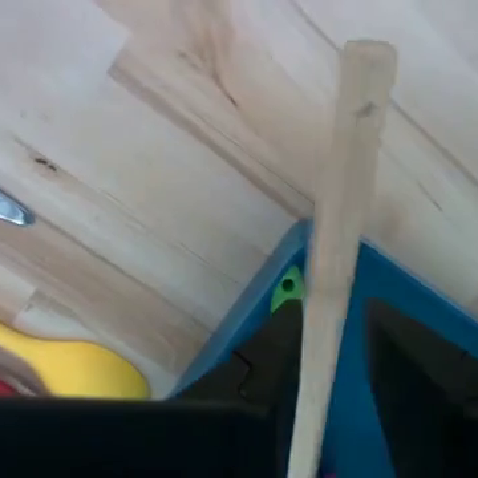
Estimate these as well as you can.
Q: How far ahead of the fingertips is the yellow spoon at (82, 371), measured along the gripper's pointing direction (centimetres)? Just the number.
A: 9.4
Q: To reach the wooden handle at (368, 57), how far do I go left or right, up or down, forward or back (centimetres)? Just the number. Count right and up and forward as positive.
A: (2.3, 6.5, 11.4)
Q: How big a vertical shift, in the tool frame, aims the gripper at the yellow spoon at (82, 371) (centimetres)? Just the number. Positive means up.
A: -9.0
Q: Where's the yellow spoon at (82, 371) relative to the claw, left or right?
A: left
